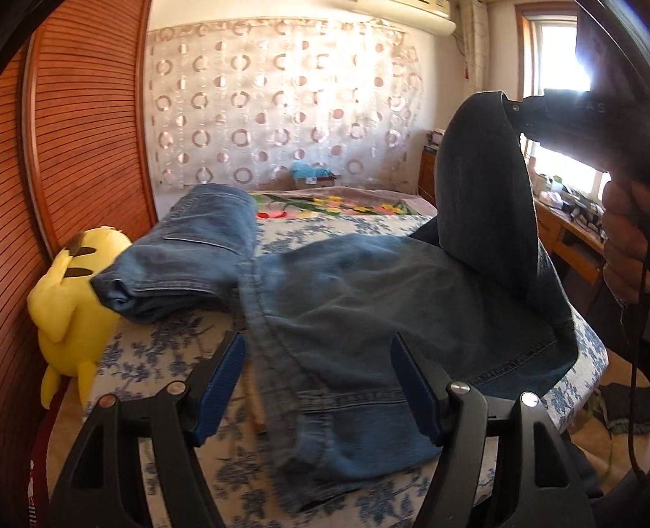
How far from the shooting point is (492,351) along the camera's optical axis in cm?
20.2

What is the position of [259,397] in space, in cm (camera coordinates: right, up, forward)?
(-5.0, -10.1, 17.4)

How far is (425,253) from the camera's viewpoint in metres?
0.319

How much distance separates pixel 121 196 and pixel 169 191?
1238 mm

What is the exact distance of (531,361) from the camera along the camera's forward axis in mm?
189

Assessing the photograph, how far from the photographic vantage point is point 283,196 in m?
1.335

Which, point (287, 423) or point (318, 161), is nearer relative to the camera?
point (287, 423)

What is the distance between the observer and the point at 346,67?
5.279 feet

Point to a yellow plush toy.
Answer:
[72,292]

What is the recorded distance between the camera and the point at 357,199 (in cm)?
140.1

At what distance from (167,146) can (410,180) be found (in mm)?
2145

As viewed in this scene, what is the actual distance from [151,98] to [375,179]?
2.042 m

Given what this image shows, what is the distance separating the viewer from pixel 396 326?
208 mm

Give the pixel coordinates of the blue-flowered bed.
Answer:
[161, 359]

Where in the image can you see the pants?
(363,308)

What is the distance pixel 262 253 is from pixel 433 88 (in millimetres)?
2374

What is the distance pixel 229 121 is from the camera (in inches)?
66.31

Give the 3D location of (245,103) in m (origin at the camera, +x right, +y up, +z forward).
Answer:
(-0.600, 1.222, 1.636)

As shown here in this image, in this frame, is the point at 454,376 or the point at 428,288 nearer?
the point at 454,376

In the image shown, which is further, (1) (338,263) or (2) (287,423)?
(1) (338,263)
